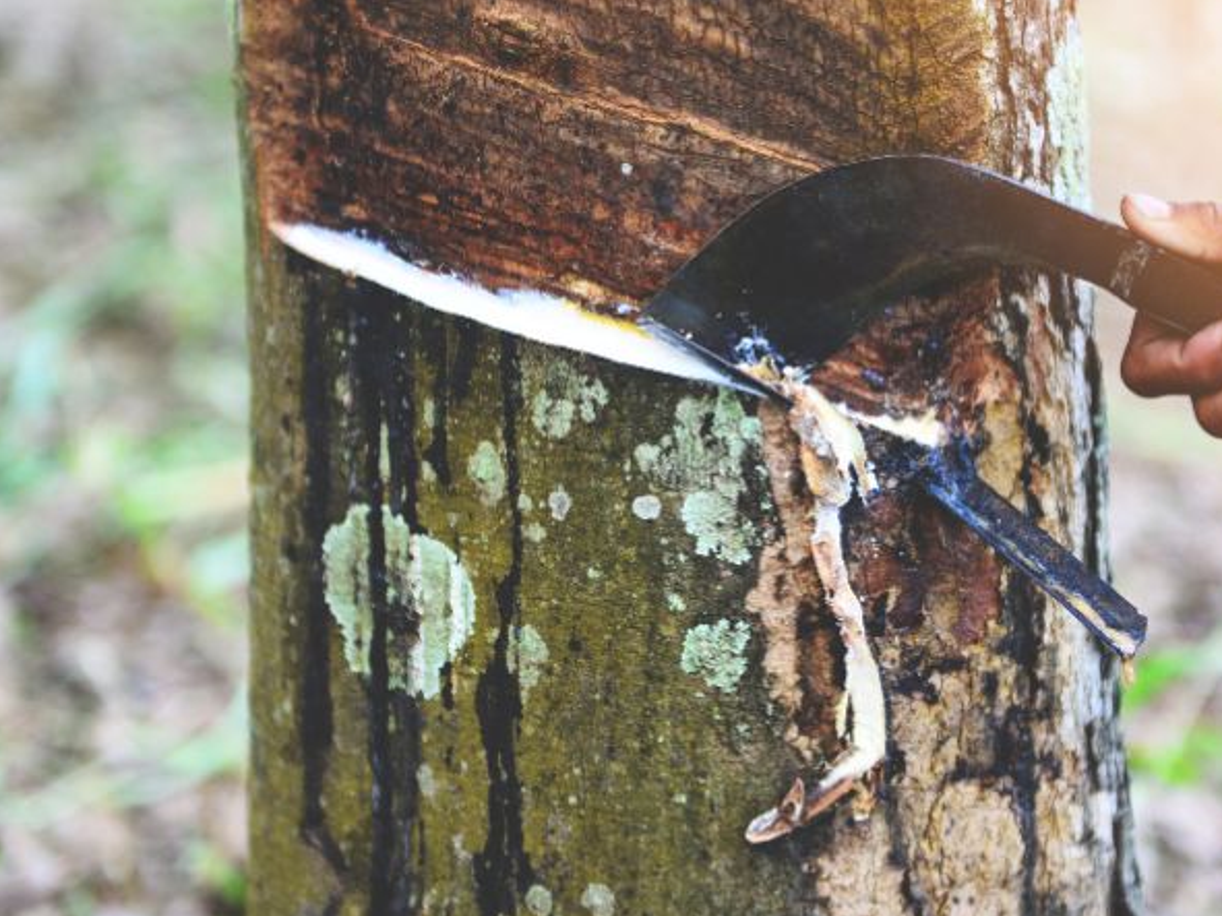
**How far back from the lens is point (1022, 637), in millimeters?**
608

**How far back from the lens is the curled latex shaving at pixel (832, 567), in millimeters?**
579

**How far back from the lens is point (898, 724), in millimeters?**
595

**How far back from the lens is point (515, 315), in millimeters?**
576

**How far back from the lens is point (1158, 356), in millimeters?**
631

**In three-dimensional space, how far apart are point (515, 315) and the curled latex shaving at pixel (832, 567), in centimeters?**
11.2

